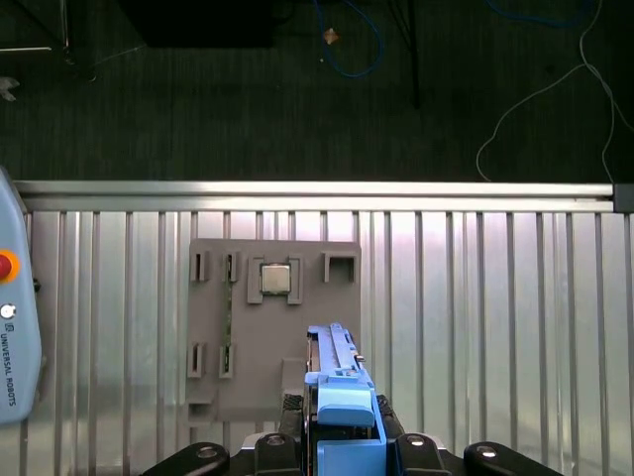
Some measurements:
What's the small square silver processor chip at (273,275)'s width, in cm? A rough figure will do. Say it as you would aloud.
three centimetres
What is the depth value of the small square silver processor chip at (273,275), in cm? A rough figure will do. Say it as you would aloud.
forty-six centimetres
